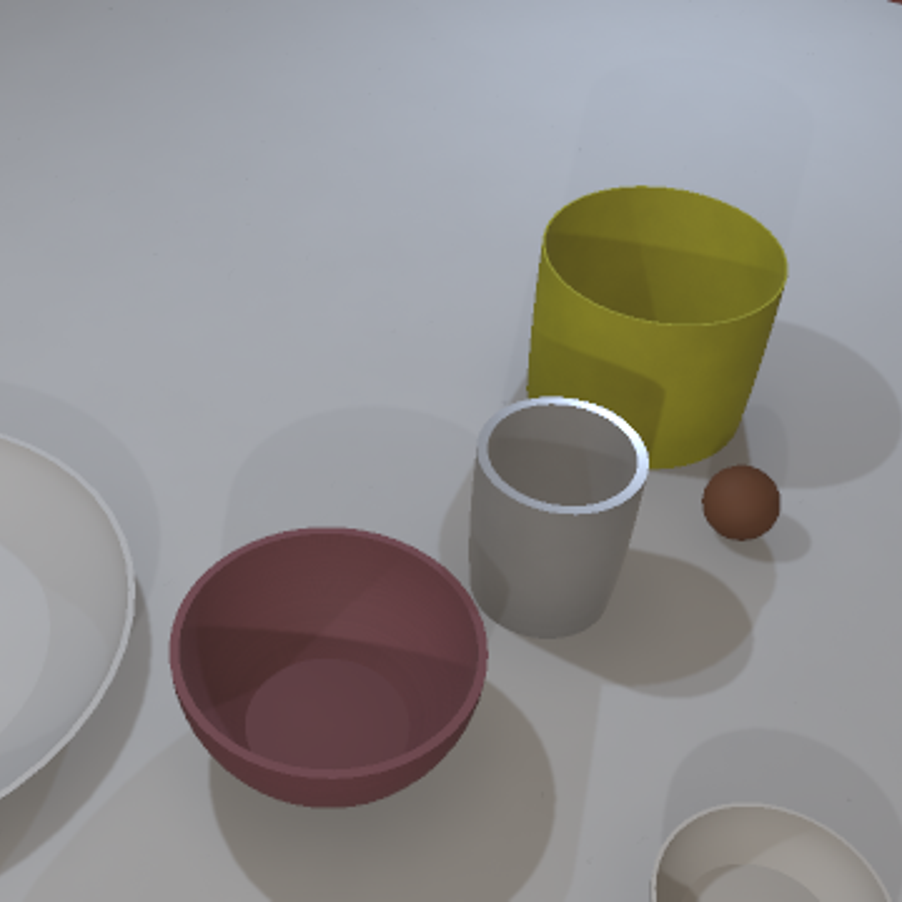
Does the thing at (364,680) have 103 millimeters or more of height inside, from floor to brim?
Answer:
Nope.
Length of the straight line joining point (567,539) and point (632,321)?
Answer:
Around 140 millimeters.
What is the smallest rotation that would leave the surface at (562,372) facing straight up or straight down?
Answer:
Around 89°.
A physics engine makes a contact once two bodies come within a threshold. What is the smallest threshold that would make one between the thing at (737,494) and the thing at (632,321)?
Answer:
Around 31 millimeters.
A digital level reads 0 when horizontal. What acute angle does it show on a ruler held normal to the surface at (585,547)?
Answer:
Around 1°.
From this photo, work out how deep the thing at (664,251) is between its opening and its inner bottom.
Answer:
Around 95 millimeters.
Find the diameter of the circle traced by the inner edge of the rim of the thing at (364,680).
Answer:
Around 130 millimeters.
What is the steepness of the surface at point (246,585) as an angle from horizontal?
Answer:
Around 76°.
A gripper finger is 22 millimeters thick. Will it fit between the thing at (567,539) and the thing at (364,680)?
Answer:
Yep.
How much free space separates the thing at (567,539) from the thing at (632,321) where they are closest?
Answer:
Around 60 millimeters.
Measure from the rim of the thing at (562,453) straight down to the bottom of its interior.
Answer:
Around 91 millimeters.
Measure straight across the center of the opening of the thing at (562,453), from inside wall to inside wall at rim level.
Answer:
Around 70 millimeters.
